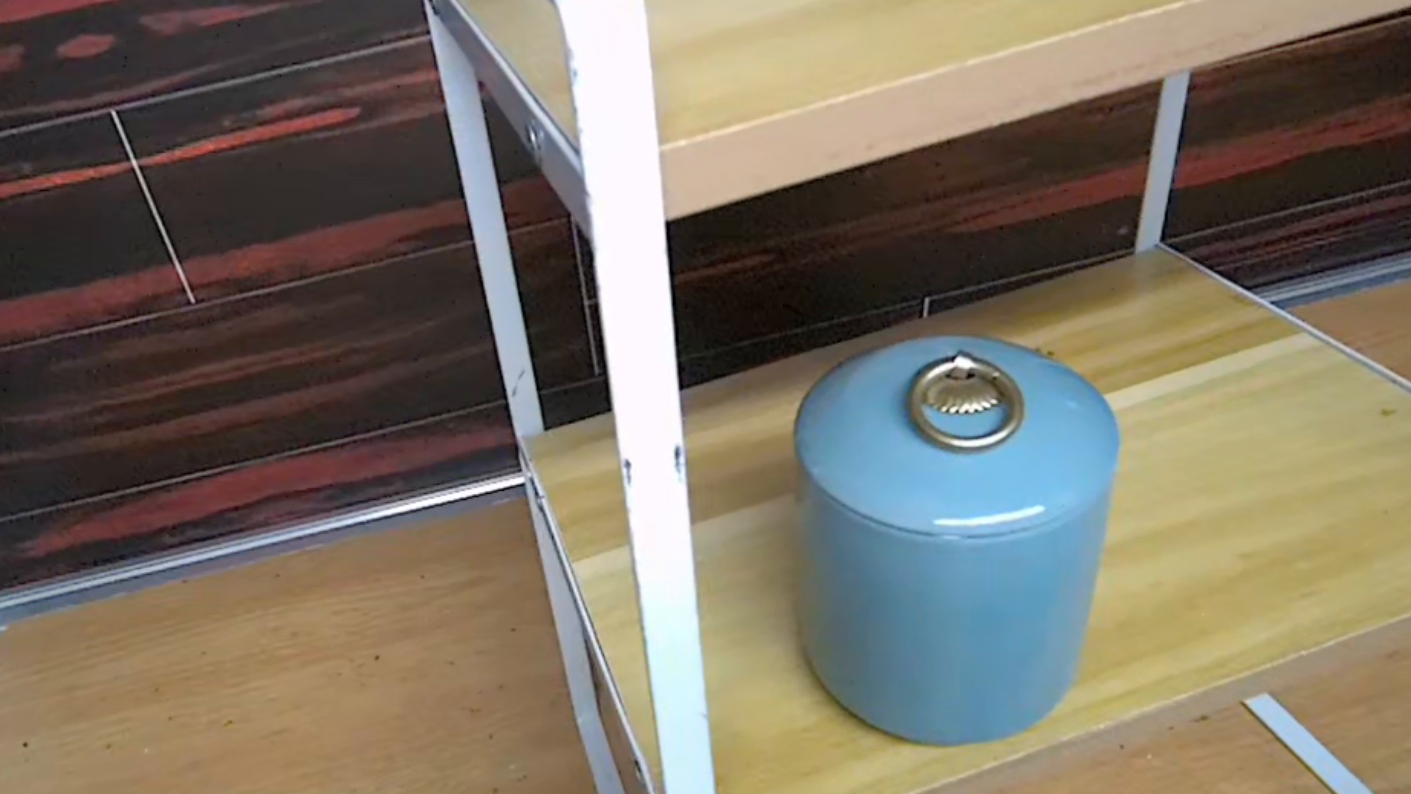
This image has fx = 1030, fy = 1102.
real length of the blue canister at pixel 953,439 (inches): 4
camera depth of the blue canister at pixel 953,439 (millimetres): 228
